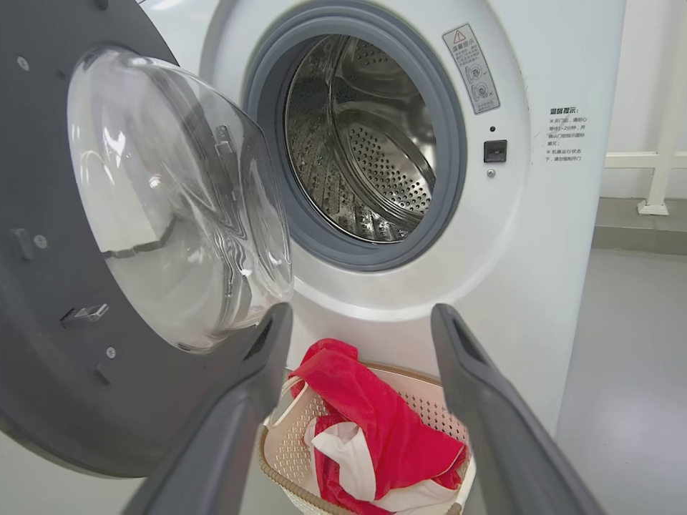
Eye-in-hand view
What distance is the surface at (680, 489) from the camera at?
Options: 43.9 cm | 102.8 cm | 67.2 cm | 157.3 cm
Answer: 43.9 cm
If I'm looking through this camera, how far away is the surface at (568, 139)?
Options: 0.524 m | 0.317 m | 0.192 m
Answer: 0.317 m
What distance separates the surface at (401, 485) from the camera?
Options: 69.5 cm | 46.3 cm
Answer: 46.3 cm
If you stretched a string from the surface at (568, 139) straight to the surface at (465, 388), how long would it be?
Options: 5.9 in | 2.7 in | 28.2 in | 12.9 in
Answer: 12.9 in
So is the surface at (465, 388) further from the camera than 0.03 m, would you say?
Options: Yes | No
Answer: Yes
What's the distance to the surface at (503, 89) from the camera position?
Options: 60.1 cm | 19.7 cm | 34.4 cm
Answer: 34.4 cm
